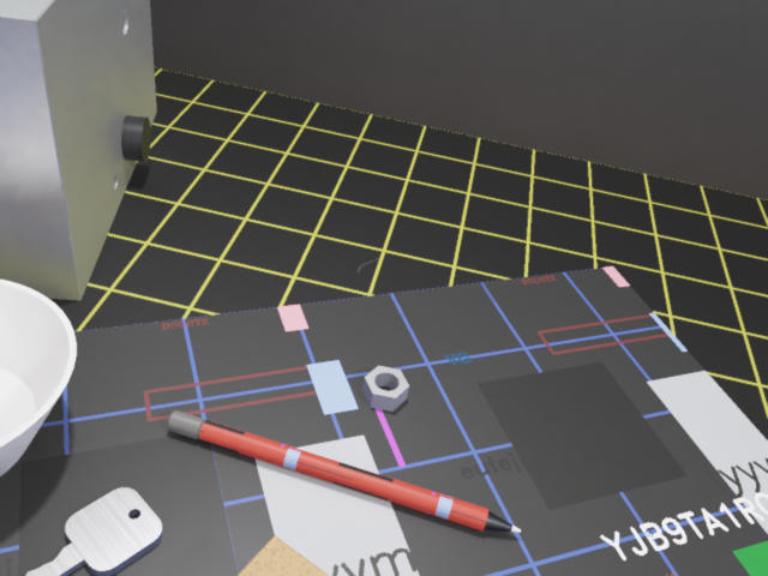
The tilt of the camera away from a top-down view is 51°.
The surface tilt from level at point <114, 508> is 0°.
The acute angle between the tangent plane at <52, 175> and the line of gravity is 0°.
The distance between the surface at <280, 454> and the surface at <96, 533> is 65 mm.
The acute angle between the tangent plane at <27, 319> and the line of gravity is 27°.
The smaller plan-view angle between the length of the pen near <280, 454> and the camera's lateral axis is 15°.
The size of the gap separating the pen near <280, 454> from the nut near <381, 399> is 34 mm.
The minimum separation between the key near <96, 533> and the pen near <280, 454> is 28 mm.
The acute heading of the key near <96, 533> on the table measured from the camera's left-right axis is 46°.
